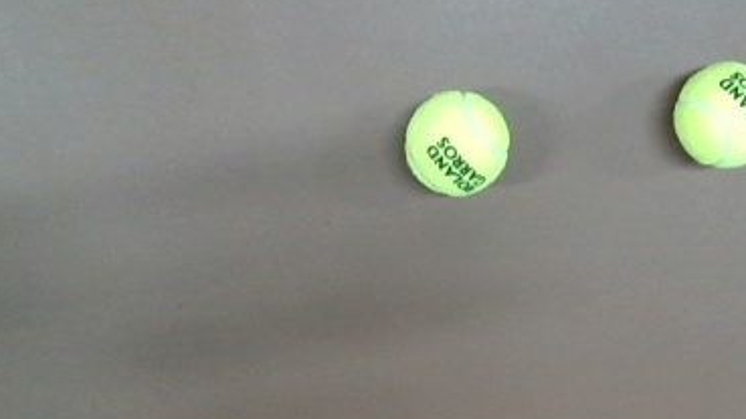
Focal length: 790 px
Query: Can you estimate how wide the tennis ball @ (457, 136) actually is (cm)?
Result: about 6.6 cm
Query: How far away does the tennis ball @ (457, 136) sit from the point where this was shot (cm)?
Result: about 48.9 cm
